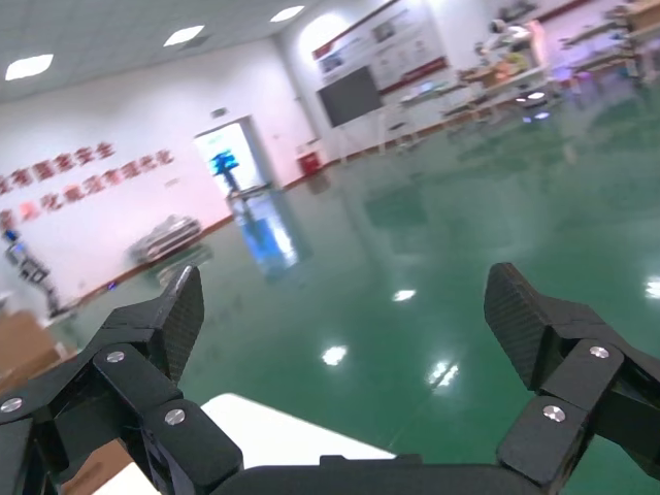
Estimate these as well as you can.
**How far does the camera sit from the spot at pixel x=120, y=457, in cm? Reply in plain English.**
Along the camera's viewing axis, the spot at pixel x=120, y=457 is 153.0 cm out.

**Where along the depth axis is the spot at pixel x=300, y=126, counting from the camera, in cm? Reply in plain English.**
The camera sees the spot at pixel x=300, y=126 at a depth of 954.0 cm.

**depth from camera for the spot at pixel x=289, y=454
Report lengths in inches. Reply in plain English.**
The range from the camera to the spot at pixel x=289, y=454 is 27.1 in.

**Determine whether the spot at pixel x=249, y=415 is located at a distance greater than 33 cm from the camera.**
yes

